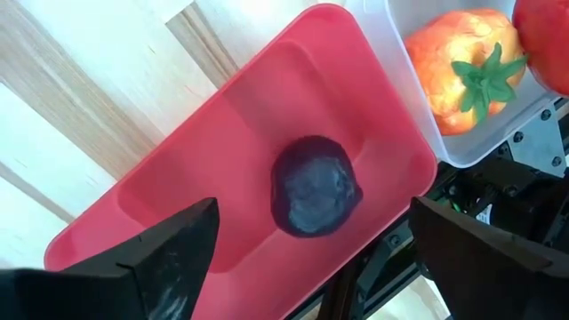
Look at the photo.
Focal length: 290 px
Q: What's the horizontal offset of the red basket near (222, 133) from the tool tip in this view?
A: left 5.5 centimeters
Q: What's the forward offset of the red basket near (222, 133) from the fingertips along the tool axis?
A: ~9.6 centimeters
